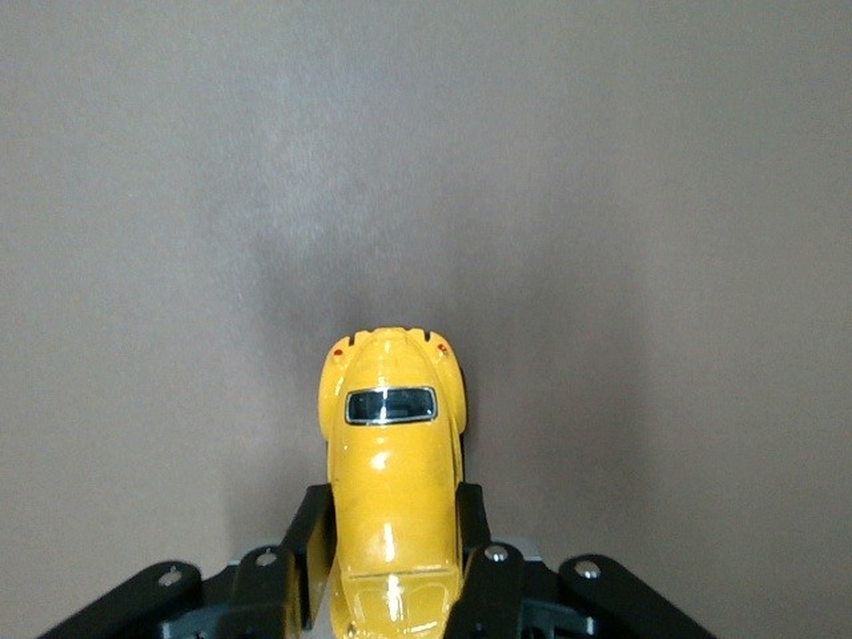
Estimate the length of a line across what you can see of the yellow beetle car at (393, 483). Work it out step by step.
Actual size: about 3.7 cm
Endpoints: (330, 483), (458, 483)
Apparent size = 458 - 330 = 128 px
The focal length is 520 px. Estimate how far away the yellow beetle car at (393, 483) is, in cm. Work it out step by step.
Depth = focal length * actual size / apparent size = 520 * 3.7 / 128 = 15.0 cm
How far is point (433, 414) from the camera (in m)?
0.15
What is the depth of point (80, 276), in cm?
17.3
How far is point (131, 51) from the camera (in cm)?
17.0
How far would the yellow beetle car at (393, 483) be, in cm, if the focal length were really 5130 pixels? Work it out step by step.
Depth = focal length * actual size / apparent size = 5130 * 3.7 / 128 = 148.3 cm
